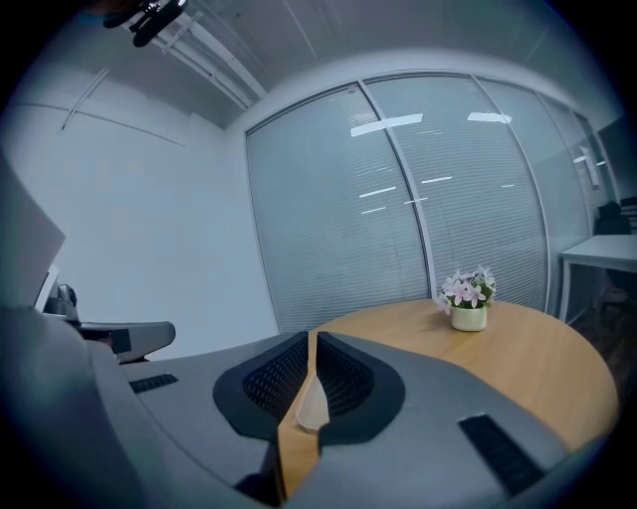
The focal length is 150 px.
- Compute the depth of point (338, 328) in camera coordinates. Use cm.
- Approximately 62.9 centimetres.
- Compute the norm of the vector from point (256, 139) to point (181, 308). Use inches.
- Approximately 54.4 inches.
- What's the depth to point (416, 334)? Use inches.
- Approximately 16.9 inches.
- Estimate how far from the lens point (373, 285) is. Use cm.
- Approximately 85.5 centimetres.
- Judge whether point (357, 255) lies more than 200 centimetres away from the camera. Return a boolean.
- False
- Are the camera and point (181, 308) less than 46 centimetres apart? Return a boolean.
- False
